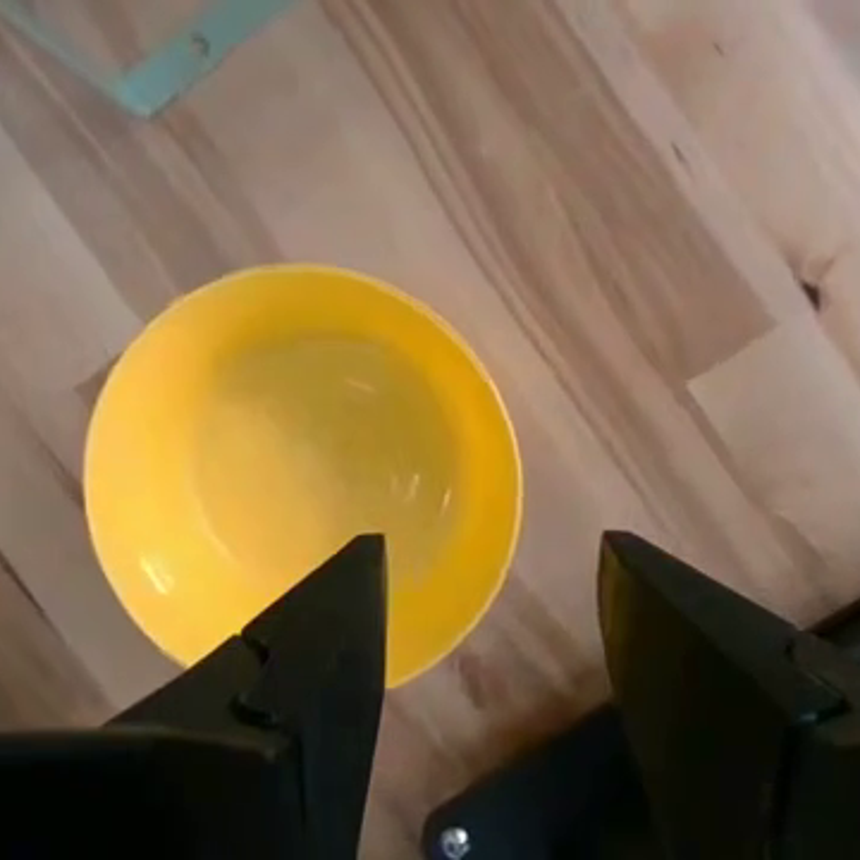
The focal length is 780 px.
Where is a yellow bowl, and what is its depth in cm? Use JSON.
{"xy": [299, 428], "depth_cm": 25.0}
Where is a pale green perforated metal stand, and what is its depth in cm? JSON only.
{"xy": [151, 84], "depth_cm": 24.3}
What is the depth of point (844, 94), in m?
0.232
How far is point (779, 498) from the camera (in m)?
0.247
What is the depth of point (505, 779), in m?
0.239
